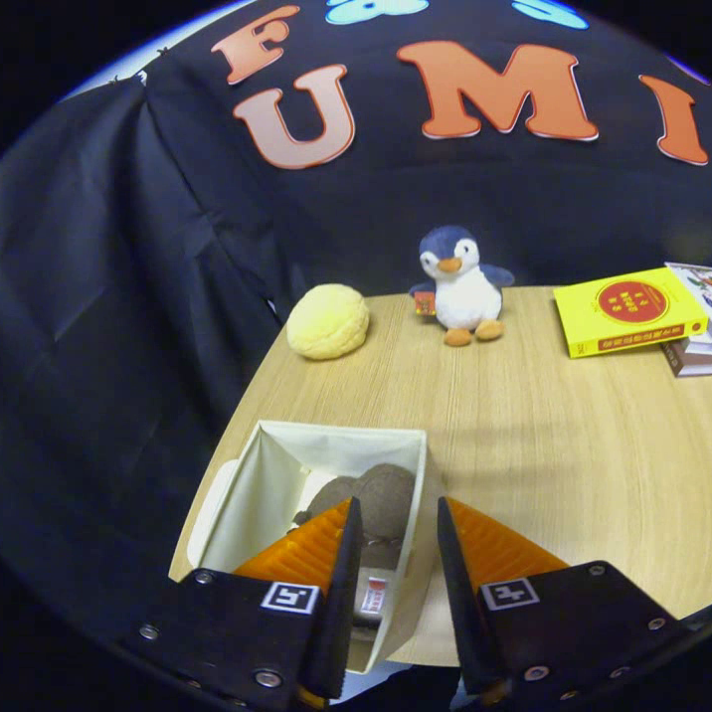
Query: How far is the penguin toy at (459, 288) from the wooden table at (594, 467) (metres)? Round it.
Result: Around 0.37 metres.
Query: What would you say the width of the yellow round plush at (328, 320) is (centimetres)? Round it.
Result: Around 16 centimetres.
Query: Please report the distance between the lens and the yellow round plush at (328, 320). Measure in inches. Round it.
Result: Around 22 inches.
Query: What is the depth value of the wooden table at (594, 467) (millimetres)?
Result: Around 354 millimetres.
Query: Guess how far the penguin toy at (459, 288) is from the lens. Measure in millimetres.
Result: Around 508 millimetres.
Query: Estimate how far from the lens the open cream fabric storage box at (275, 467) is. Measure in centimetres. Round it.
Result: Around 36 centimetres.
